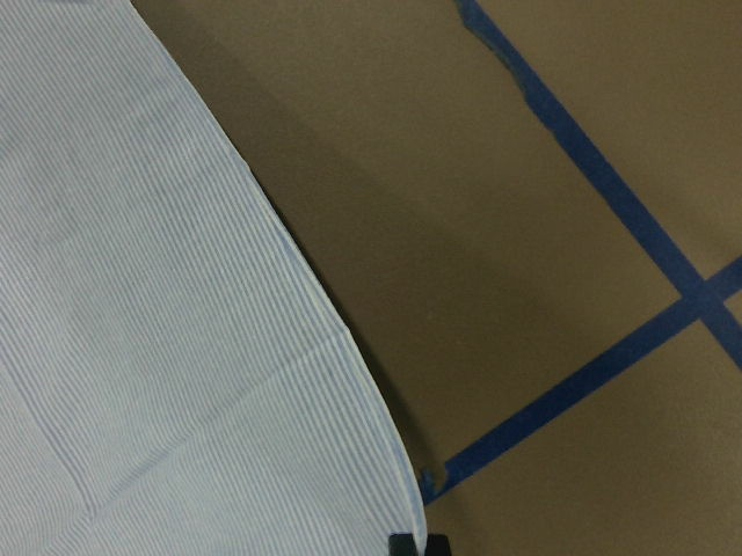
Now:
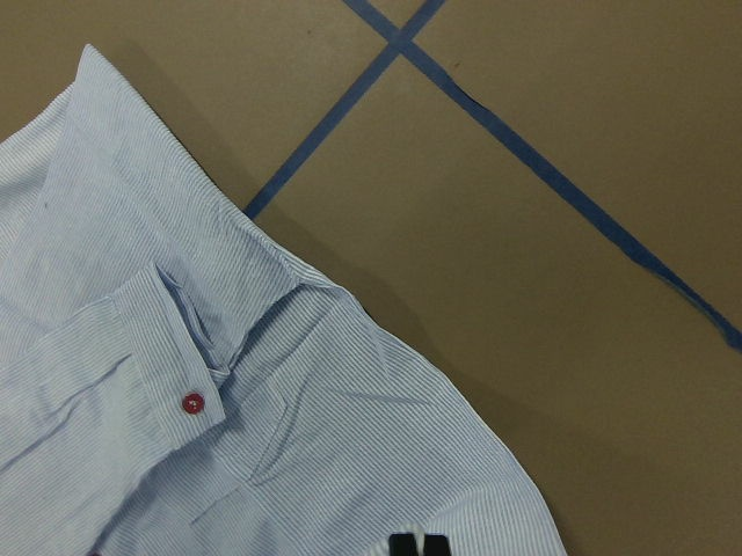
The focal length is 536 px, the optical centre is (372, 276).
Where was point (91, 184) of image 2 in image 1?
out of view
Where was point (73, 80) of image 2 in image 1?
out of view
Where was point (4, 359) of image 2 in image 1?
out of view
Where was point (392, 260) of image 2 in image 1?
out of view
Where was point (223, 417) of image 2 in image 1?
out of view
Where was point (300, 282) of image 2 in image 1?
out of view
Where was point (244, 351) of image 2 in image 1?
out of view
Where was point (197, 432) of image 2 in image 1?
out of view
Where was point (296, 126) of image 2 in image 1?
out of view
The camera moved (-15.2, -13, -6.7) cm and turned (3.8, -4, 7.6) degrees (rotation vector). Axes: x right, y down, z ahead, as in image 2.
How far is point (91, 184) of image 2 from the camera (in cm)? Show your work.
In image 1: out of view, so can't triangulate
Depth by eye ≈ 38.0 cm
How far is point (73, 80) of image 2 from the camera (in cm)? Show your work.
In image 1: out of view, so can't triangulate
Depth by eye ≈ 39.0 cm
